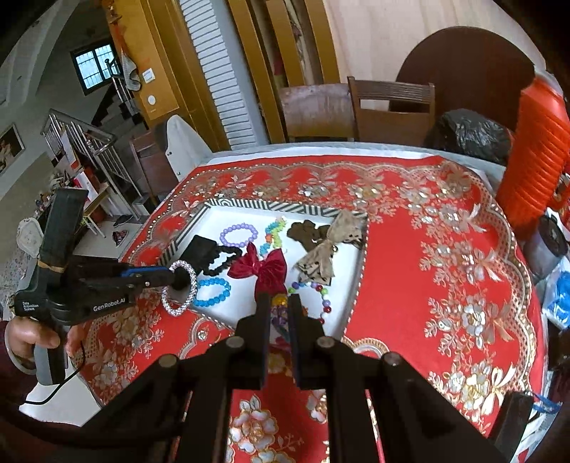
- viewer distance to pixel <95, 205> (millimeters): 1900
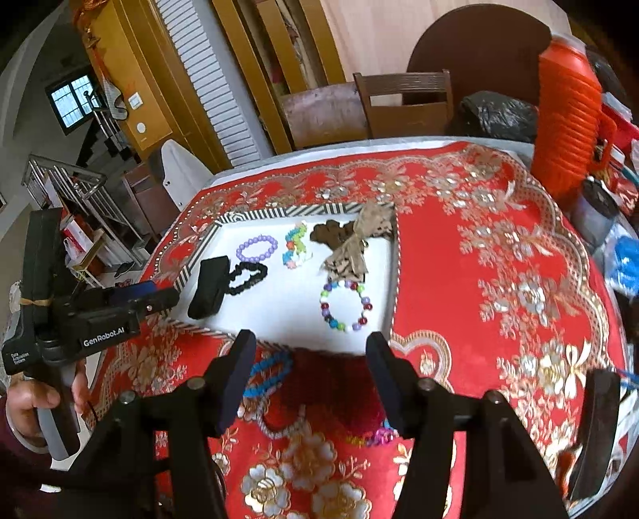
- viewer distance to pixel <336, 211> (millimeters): 371
